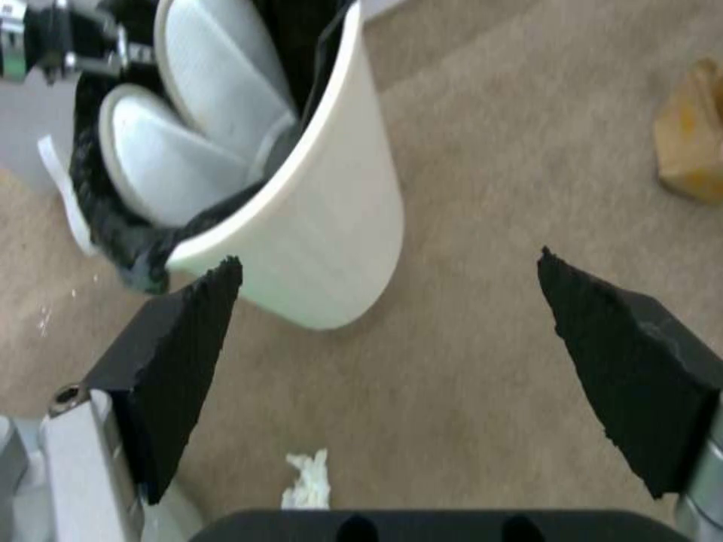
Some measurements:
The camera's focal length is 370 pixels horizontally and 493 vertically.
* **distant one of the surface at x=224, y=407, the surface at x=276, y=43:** the surface at x=224, y=407
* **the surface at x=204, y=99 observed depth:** 13.4 inches
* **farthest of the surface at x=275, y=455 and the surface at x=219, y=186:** the surface at x=275, y=455
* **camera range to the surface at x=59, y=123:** 24.5 inches
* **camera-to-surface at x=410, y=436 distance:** 19.4 inches
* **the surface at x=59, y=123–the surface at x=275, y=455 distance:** 22.2 inches
